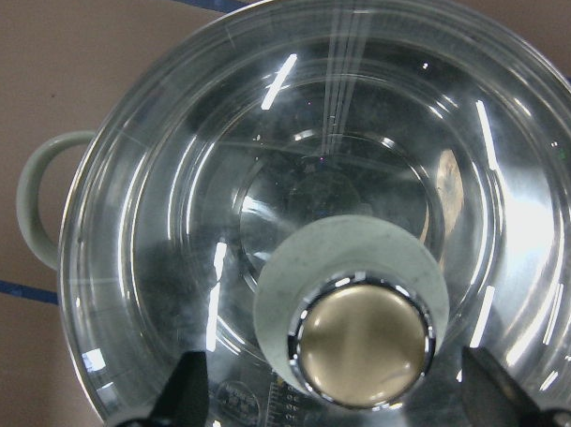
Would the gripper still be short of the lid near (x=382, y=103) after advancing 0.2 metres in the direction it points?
No
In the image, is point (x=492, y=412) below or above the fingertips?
Below
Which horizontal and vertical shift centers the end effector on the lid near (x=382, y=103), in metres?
0.035 metres to the right, 0.103 metres up
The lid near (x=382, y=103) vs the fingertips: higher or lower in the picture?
Higher
